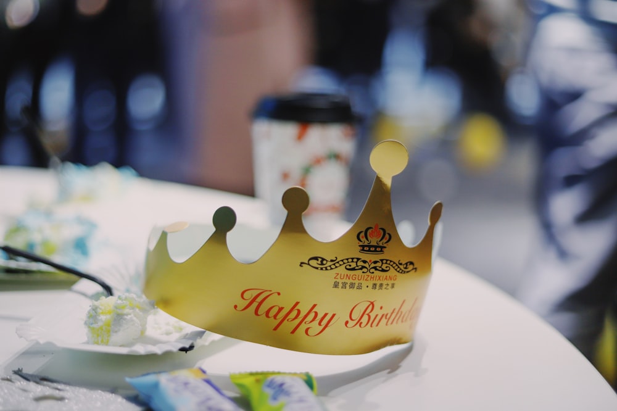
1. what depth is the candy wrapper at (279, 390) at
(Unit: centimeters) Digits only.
42
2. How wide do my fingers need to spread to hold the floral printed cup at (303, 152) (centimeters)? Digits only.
10
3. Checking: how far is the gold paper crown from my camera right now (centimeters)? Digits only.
48
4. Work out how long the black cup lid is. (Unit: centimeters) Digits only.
9
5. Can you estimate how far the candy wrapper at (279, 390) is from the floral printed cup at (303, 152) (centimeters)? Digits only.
37
